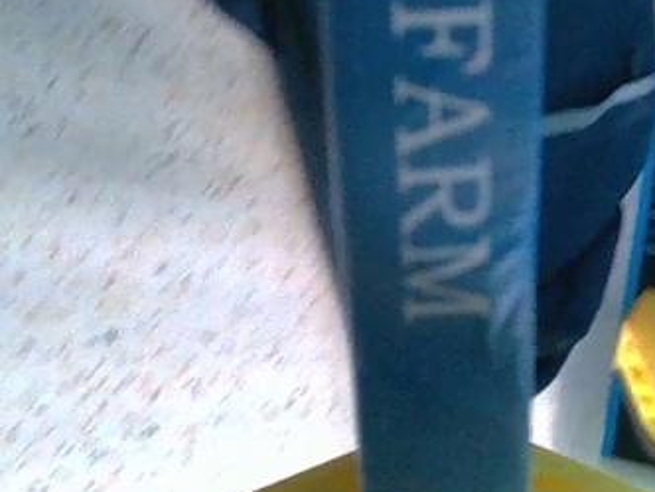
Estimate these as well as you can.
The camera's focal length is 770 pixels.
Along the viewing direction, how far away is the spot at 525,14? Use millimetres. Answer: 46 mm.
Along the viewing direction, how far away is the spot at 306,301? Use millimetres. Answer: 319 mm.
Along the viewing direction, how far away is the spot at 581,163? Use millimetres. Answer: 379 mm.
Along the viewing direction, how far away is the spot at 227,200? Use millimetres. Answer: 277 mm.
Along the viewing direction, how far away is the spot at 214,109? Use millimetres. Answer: 265 mm.
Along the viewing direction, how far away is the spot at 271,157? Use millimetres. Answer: 291 mm.
